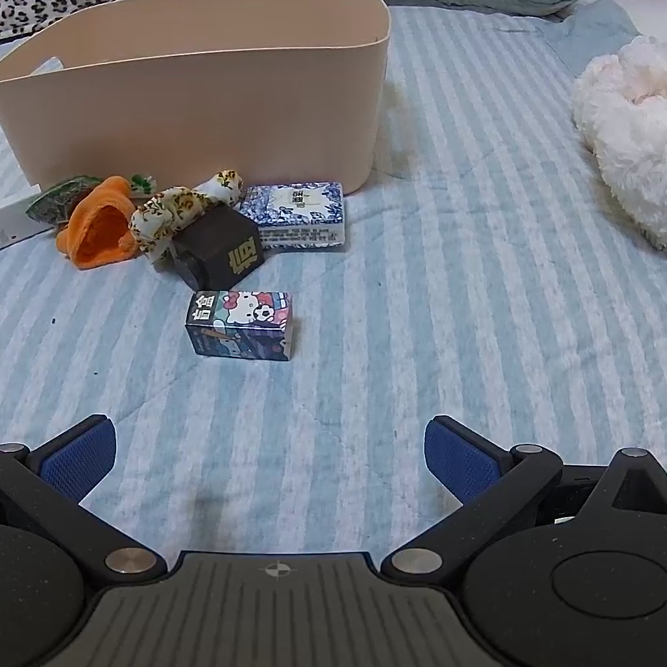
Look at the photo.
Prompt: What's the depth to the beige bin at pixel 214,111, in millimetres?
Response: The beige bin at pixel 214,111 is at a depth of 271 mm.

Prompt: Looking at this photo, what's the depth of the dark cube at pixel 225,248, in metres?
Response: The dark cube at pixel 225,248 sits 0.259 m from the camera.

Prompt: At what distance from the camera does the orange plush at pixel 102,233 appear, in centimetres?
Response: Measured from the camera, the orange plush at pixel 102,233 is 29.7 cm away.

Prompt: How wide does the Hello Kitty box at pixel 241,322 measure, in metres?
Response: Width-wise, the Hello Kitty box at pixel 241,322 comes in at 0.033 m.

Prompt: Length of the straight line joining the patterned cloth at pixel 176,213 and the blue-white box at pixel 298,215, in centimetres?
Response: In the real scene, the patterned cloth at pixel 176,213 and the blue-white box at pixel 298,215 are separated by 7.0 cm, point to point.

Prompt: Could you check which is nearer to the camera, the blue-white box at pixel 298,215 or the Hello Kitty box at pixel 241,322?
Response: Depth-wise, of the blue-white box at pixel 298,215 and the Hello Kitty box at pixel 241,322, the nearer is the Hello Kitty box.

